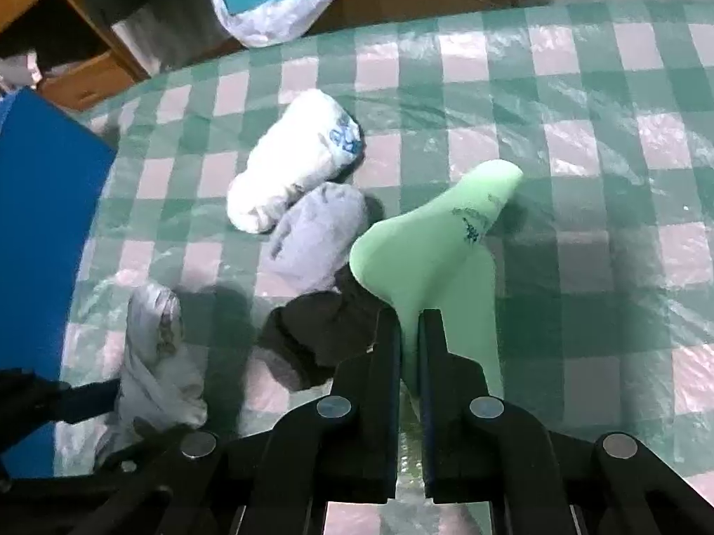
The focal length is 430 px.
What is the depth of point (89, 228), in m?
0.287
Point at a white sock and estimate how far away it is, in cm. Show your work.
Location: (312, 142)
Endpoints: (231, 222), (343, 110)
Size in the image = sqrt((343 - 231)^2 + (222 - 110)^2) = 158 px
Real size: about 9.4 cm
Distance = focal length * real size / size in the image = 430 * 9.4 / 158 = 25.6 cm
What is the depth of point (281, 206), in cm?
24.4
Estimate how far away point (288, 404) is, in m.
0.219
